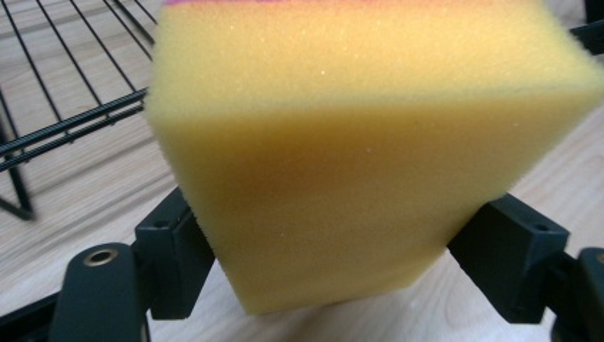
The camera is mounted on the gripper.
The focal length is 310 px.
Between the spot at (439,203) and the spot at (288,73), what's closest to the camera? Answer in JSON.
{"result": "spot at (288,73)"}
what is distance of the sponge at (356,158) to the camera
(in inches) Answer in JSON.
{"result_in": 1.7}
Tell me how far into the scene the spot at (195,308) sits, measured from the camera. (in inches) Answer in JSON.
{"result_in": 5.2}
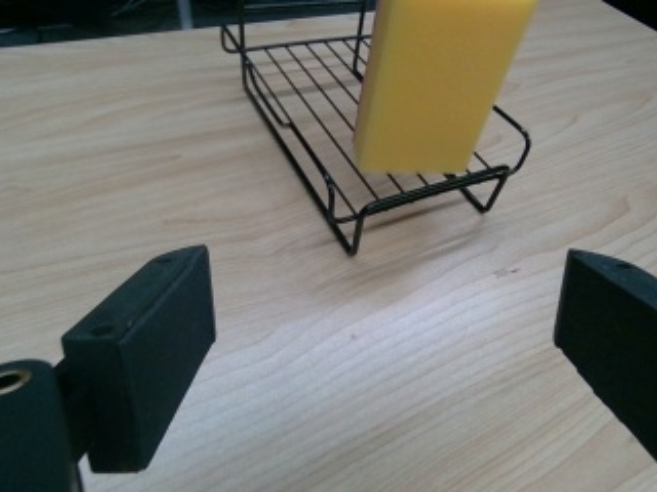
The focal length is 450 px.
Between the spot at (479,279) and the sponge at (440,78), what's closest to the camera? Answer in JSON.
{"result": "sponge at (440,78)"}
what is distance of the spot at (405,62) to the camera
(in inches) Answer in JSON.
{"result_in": 8.5}
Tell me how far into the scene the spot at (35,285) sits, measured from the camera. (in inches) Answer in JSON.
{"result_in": 9.3}
